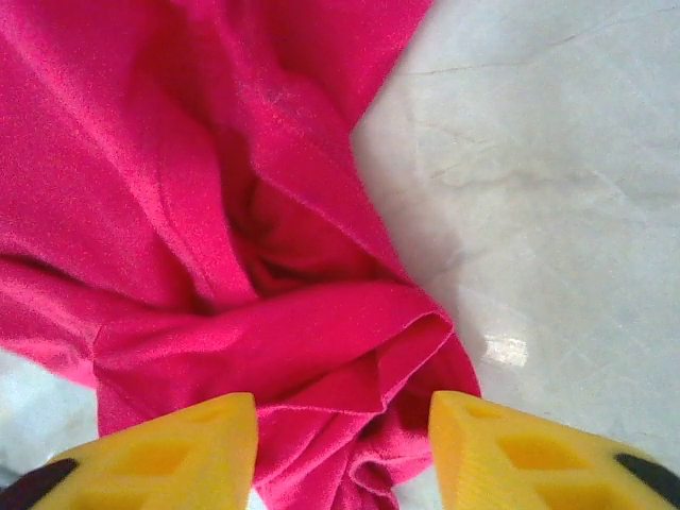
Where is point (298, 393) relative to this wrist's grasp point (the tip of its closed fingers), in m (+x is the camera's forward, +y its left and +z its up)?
(0.079, 0.017, -0.021)

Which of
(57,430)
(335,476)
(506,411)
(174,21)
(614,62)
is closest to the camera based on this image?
(506,411)

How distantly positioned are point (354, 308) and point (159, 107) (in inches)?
4.24

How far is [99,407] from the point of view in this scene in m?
0.21

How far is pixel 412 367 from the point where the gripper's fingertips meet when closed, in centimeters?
7.4

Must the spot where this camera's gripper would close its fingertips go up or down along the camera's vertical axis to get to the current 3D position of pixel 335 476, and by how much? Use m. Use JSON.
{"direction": "down", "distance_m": 0.070}

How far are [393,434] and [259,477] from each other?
2.58 inches

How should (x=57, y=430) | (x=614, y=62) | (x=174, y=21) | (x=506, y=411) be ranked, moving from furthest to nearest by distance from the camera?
(x=57, y=430) → (x=174, y=21) → (x=614, y=62) → (x=506, y=411)

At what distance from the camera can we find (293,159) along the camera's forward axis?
0.16m

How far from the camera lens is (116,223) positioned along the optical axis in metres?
0.20

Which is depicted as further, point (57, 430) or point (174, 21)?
point (57, 430)

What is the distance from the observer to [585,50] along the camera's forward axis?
0.13 meters

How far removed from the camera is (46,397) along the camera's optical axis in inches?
13.45

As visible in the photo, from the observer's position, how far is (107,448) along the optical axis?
0.218ft

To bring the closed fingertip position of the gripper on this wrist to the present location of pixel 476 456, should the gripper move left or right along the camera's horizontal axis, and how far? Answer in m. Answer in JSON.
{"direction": "right", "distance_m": 0.020}

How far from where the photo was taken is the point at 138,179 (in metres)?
0.16

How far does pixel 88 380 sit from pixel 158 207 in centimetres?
15.8

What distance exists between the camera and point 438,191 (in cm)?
16.2

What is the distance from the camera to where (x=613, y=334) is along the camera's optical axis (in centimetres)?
15.9

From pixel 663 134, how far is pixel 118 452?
0.17m

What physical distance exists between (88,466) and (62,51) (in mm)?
149

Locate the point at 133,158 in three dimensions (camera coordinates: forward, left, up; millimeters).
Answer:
(154, 75, 36)

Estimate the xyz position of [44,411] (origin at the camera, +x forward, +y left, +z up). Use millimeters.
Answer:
(354, 249, -133)

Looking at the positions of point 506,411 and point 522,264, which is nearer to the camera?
point 506,411

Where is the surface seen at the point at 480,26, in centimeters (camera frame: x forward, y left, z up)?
(13.5, -4.8, 7.5)

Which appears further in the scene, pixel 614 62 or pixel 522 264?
pixel 522 264
